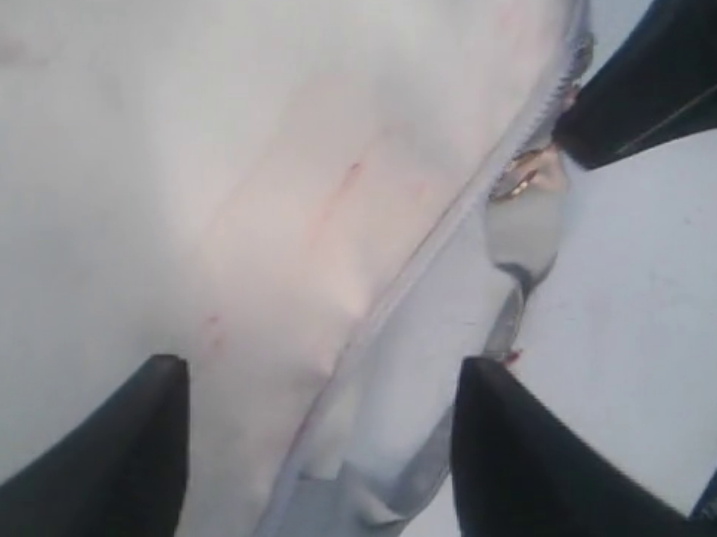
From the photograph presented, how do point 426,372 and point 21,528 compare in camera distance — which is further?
point 426,372

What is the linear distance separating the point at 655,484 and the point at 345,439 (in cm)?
18.5

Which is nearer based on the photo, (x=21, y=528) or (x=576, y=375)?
(x=21, y=528)

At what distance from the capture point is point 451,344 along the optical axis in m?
0.391

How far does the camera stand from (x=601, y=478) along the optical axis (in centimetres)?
8.7

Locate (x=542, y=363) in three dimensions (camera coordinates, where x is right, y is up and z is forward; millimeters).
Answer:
(99, -51, 410)

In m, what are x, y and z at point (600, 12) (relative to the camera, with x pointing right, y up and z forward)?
(0.150, 0.160, 0.457)

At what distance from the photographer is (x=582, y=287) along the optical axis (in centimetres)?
42.6

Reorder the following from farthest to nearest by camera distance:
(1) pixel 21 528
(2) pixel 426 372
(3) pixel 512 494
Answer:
1. (2) pixel 426 372
2. (3) pixel 512 494
3. (1) pixel 21 528

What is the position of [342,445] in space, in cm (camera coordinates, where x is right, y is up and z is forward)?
(-0.8, -8.5, 36.3)

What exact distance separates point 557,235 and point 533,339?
61mm

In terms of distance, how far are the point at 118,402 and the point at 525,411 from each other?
0.053 metres

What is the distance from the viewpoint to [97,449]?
85 mm

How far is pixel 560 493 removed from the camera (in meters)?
0.083

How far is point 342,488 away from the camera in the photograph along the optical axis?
361mm

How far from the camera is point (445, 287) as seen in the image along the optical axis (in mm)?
393

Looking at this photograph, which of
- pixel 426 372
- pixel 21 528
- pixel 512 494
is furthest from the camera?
pixel 426 372

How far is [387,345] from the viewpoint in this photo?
378 millimetres

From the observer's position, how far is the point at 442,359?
388 mm

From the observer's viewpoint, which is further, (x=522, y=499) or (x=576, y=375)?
(x=576, y=375)

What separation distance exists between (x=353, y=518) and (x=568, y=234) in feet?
0.643

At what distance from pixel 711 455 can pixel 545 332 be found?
0.127 meters

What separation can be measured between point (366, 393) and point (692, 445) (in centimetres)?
20.1
